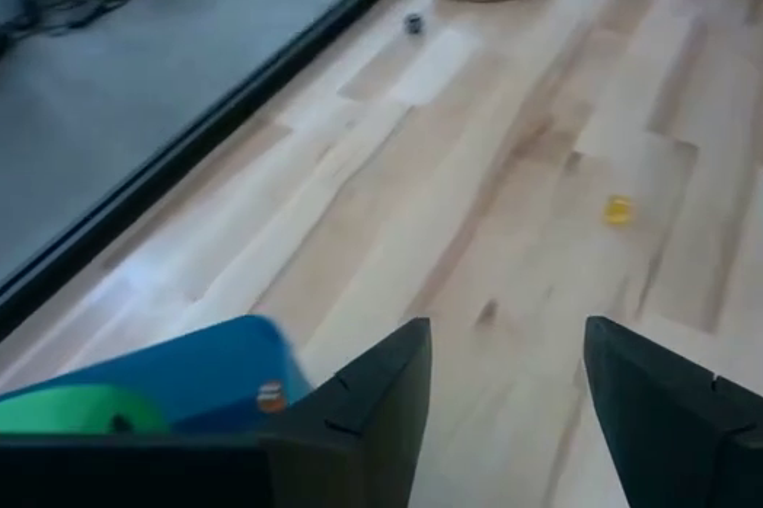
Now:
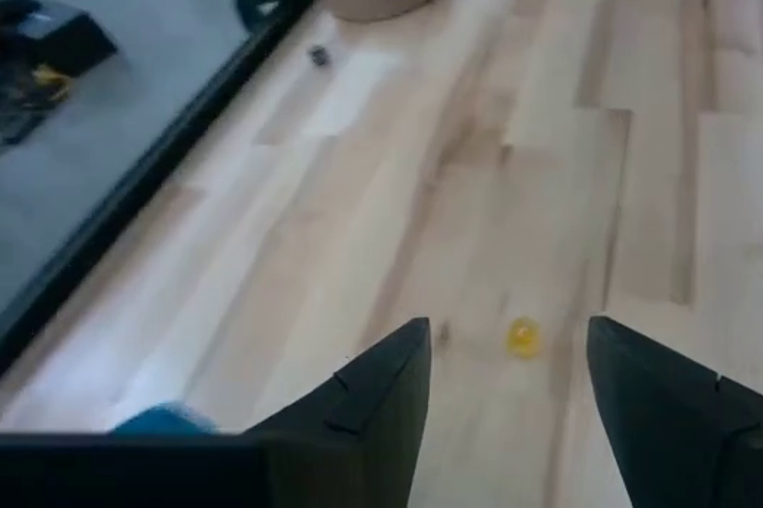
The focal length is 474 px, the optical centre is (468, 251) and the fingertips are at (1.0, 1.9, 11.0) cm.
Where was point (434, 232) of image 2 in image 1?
[495, 218]
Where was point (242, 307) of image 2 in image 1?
[309, 248]
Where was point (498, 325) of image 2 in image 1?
[540, 313]
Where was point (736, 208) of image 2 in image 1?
out of view
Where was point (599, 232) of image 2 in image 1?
[644, 253]
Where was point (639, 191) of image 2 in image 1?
[690, 223]
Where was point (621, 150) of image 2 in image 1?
[681, 182]
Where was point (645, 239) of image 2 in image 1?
[686, 268]
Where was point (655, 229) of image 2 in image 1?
[697, 261]
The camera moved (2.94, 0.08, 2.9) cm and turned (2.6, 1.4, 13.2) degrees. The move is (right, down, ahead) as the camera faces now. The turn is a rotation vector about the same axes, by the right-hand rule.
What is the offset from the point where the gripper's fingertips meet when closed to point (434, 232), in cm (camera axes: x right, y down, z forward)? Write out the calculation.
Same point in image 1: (495, 218)
Lens distortion: small
Without the rotation = (495, 218) rotated by (-2.6, -1.4, -13.2) degrees = (478, 235)
Parallax in x = 478 − 434 = 44 px
Pixels from centre = 478 − 468 = 10 px
Depth = (focal length × move right − pixels from centre × move ahead) ÷ parallax = (474 × 2.94 − 10 × 2.9) ÷ 44 = (1393.56 − 29) ÷ 44 = 1364.56 ÷ 44 = 31.0 cm
Right of the camera = (x − centre x) × depth ÷ focal length = (434 − 468) × 31.0 ÷ 474 = -2.2 cm
Down from the camera = (y − centre y) × depth ÷ focal length = (232 − 251) × 31.0 ÷ 474 = -1.2 cm
From the fingertips = (right, down, depth) − fingertips = (-2.2, -1.2, 31.0) − (1.0, 1.9, 11.0) = (-3.2, -3.1, 20.0) cm
Is that point where the fingertips would close? no
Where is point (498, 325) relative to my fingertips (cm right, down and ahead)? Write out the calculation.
Same point in image 1: (540, 313)
Lens distortion: small
Without the rotation = (540, 313) rotated by (-2.6, -1.4, -13.2) degrees = (543, 318)
Parallax in x = 543 − 498 = 45 px
Pixels from centre = 543 − 468 = 75 px
Depth = (focal length × move right − pixels from centre × move ahead) ÷ parallax = (474 × 2.94 − 75 × 2.9) ÷ 45 = (1393.56 − 217.5) ÷ 45 = 1176.06 ÷ 45 = 26.1 cm
Right of the camera = (x − centre x) × depth ÷ focal length = (498 − 468) × 26.1 ÷ 474 = 1.7 cm
Down from the camera = (y − centre y) × depth ÷ focal length = (325 − 251) × 26.1 ÷ 474 = 4.1 cm
From the fingertips = (right, down, depth) − fingertips = (1.7, 4.1, 26.1) − (1.0, 1.9, 11.0) = (0.7, 2.2, 15.1) cm
Is that point where the fingertips would close? no
